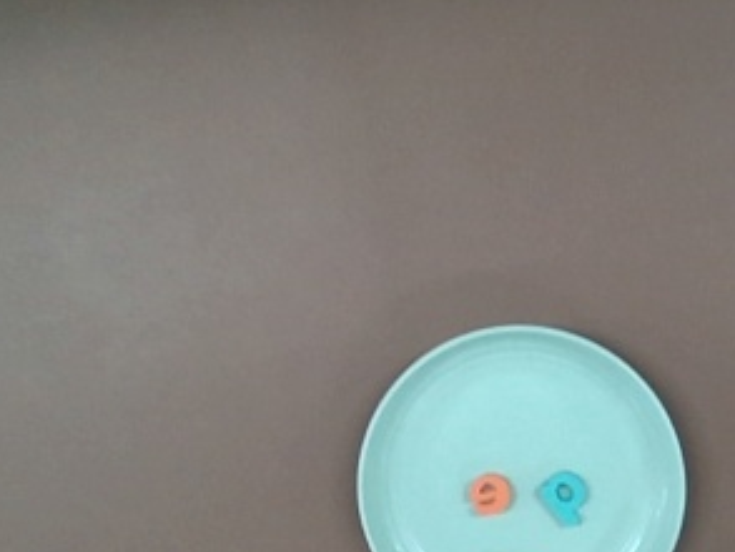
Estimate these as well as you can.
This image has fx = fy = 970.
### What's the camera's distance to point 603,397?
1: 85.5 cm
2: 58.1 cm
2

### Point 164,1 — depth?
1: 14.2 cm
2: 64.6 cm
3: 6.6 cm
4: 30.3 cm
2

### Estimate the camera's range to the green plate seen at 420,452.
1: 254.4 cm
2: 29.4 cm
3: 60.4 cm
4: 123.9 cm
3

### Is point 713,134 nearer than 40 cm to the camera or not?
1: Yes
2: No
2

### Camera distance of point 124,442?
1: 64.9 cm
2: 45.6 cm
1

